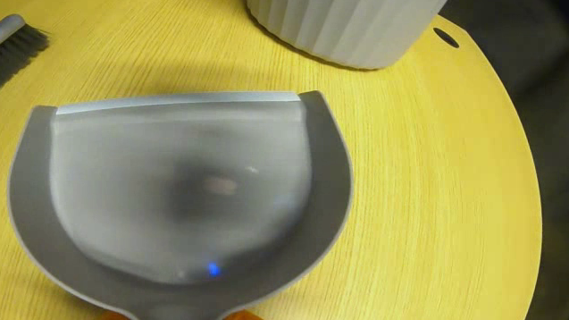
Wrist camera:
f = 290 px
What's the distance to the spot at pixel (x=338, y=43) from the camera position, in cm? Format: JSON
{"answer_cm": 22.6}
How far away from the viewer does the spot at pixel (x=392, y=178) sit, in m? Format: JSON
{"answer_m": 0.218}
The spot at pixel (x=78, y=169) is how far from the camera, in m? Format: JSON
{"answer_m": 0.144}
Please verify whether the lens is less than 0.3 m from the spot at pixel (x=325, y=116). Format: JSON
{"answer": true}
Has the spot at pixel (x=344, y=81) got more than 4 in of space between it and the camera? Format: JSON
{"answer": true}
